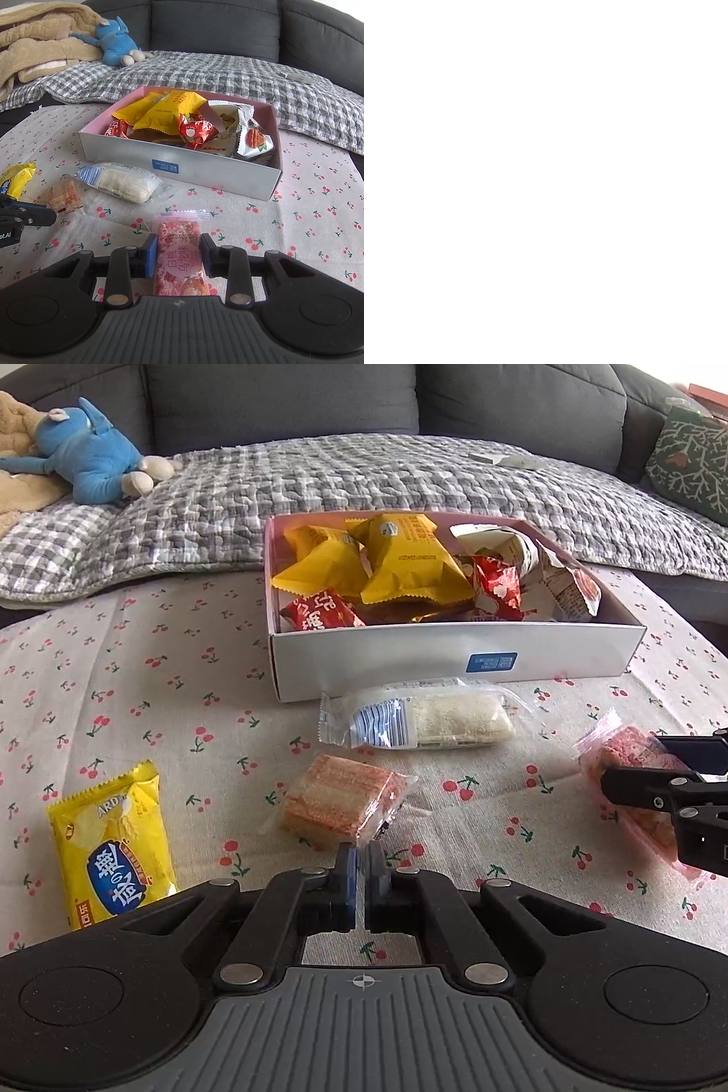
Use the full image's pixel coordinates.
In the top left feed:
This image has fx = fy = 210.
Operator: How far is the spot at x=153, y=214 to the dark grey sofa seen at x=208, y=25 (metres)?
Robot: The distance is about 0.839 metres.
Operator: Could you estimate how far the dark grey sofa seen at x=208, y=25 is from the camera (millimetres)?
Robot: I'd estimate 675 millimetres.
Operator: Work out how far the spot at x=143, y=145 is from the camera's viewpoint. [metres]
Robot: Roughly 0.225 metres from the viewpoint.
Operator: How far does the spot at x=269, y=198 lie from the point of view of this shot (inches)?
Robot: 8.6 inches or so.
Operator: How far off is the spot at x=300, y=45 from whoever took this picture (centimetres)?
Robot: It's 61.3 centimetres away.
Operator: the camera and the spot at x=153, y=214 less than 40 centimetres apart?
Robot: Yes.
